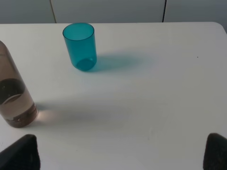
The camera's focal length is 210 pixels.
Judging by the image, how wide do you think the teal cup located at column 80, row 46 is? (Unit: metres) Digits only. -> 0.063
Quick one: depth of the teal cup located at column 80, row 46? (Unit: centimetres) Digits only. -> 47.3
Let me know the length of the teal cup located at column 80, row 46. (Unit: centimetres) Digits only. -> 11.3
